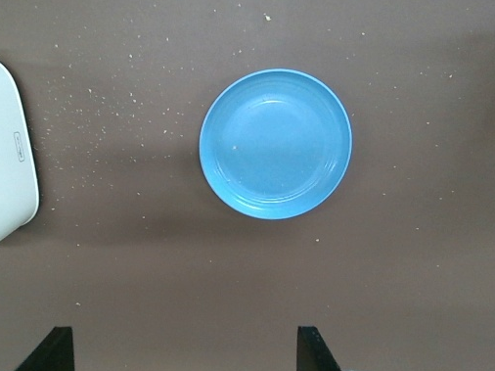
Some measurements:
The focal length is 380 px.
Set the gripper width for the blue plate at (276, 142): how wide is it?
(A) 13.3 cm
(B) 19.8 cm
B
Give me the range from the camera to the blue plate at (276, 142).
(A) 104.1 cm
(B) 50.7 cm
B
